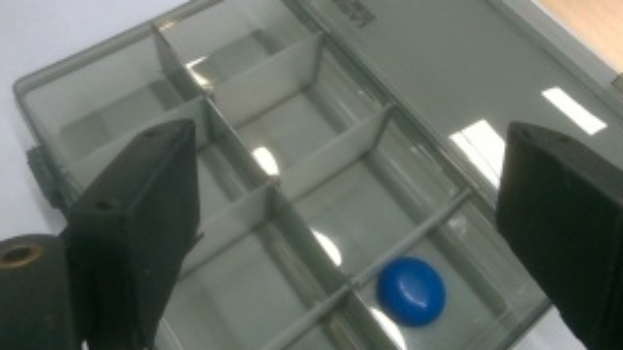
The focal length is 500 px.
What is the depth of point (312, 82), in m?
0.261
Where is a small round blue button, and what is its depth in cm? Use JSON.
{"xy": [412, 289], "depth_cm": 20.6}
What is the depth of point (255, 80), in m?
0.225
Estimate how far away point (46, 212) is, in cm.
21.8
